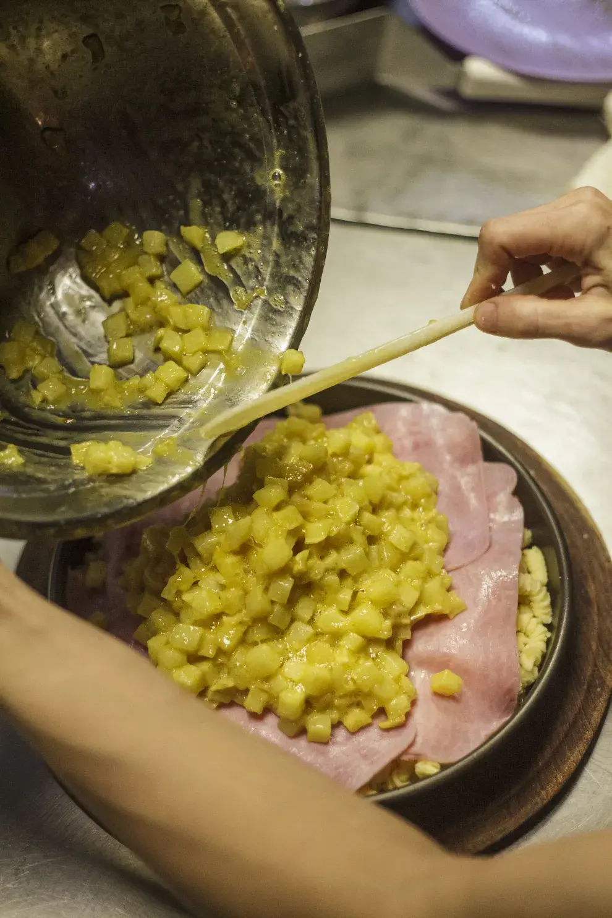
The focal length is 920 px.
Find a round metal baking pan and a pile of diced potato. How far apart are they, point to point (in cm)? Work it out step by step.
Round metal baking pan: pixel (532, 701), depth ≈ 48.4 cm
Pile of diced potato: pixel (300, 582), depth ≈ 51.5 cm
Offset in the image plane ≈ 13.6 cm
Depth offset = 51.5 - 48.4 = 3.1 cm
Straight-line distance = √(offset in the image plane² + depth offset²) = √(13.6² + 3.1²) = 13.9 cm
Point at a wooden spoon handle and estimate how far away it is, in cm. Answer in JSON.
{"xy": [369, 359], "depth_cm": 47.4}
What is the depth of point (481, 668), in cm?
51.3
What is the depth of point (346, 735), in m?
0.51
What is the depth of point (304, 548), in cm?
51.6
